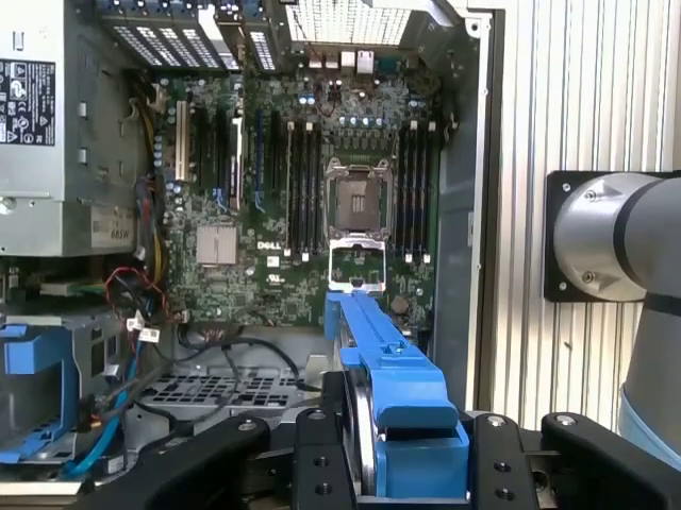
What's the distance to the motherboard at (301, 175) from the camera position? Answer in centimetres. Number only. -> 48.2
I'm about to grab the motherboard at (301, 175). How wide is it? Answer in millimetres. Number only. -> 310
